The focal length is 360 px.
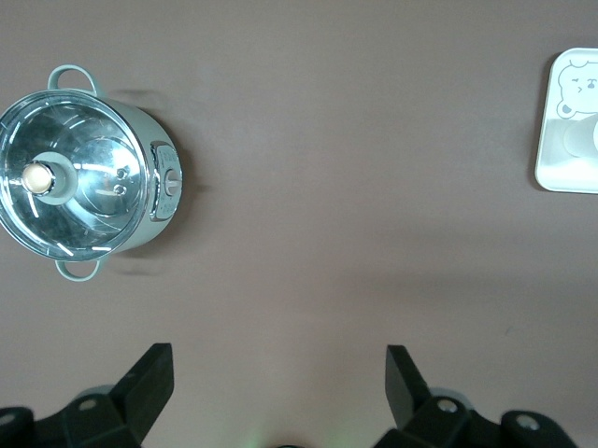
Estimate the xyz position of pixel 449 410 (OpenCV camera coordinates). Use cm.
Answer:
(4.2, 5.2, 10.2)

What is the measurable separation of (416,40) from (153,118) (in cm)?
45.5

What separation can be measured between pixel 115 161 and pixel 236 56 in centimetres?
26.0

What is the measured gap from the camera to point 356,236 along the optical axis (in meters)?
0.628

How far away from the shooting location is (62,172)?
46.6cm

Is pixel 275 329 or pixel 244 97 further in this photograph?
pixel 275 329

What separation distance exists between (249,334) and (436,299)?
0.341m

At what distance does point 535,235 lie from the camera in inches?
23.97

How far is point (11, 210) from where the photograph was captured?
1.701 ft

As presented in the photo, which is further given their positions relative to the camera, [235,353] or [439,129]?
[235,353]

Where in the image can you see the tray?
(561, 173)

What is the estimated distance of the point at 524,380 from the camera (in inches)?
25.35

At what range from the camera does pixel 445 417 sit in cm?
9.9

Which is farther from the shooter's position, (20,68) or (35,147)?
(20,68)

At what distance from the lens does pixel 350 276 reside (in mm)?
638

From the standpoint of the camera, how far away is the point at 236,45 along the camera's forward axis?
1.953 ft

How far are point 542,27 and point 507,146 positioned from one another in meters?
0.186

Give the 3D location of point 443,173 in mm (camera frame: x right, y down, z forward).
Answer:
(237, -92, 604)
